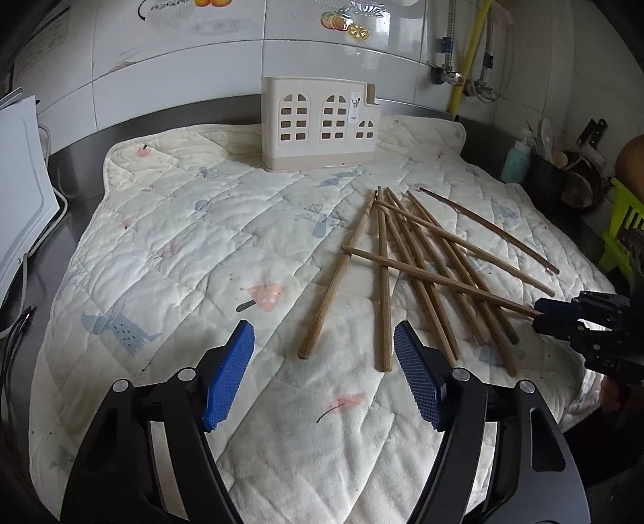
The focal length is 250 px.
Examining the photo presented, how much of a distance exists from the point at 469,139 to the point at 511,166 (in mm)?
143

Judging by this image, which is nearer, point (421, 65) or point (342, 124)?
point (342, 124)

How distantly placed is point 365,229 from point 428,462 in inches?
8.20

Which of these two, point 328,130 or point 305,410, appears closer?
point 305,410

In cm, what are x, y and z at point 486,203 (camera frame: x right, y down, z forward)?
(26.5, -9.4, 33.7)

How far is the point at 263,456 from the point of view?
94 millimetres

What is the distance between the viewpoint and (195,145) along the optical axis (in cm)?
34.3

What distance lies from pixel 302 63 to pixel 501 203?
43.1 centimetres

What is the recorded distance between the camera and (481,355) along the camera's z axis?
5.66 inches

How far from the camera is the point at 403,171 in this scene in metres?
0.40

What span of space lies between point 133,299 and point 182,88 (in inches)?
14.50

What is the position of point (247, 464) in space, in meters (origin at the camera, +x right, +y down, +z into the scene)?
(-0.039, 0.102, 0.089)

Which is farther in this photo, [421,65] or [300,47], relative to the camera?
[421,65]

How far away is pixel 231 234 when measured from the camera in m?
0.22

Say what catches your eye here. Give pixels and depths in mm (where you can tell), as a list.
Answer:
- quilted white mat (181, 250): 202 mm
- green rack (624, 226)
- teal bottle (515, 159): 438 mm

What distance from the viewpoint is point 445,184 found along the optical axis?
374 mm

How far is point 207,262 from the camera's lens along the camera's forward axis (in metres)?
0.19

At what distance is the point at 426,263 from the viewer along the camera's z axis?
21.4cm
